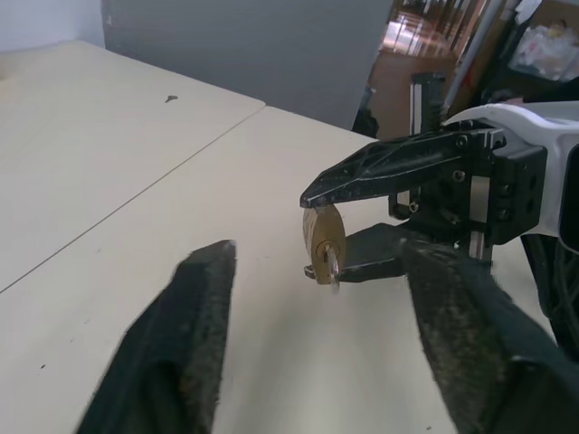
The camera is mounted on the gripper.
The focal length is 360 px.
* **less depth (pixel [434, 231] vs pixel [111, 197]):** pixel [434, 231]
* **pixel [90, 222] vs pixel [401, 179] depth delta:** 154 mm
* **camera depth of pixel [513, 142]:** 139 mm
* **pixel [321, 216] depth (from camera):** 117 mm
* **depth at pixel [57, 370]:** 189 mm
